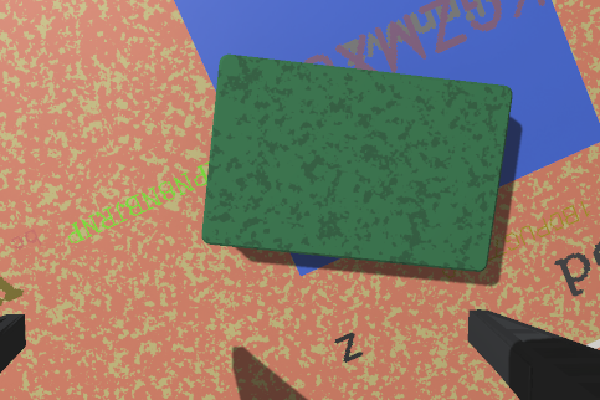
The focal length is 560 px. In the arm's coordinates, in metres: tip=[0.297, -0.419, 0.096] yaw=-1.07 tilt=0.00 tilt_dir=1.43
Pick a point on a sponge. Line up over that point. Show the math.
Sponge: pixel (354, 163)
Going straight down, the gripper lands at: (249, 241)
Gap right in the picture ≈ 0.037 m
Gap up in the picture ≈ 0.034 m
Picture right, in the arm's axes = (cos(yaw), sin(yaw)) = (cos(-1.07), sin(-1.07)) = (0.480, -0.877)
Picture up, in the arm's axes = (-sin(yaw), cos(yaw)) = (0.877, 0.480)
Move = gap right × picture right + gap up × picture up = 0.037 × (0.480, -0.877) + 0.034 × (0.877, 0.480) = (0.048, -0.016) m
Goal = tip + move = (0.297, -0.419) + (0.048, -0.016) = (0.345, -0.435) m
Distance to move = √(0.048² + (-0.016)²) = 0.051 m
Lined up before moving (within 0.02 m)? 0.051 ≥ 0.02, so no
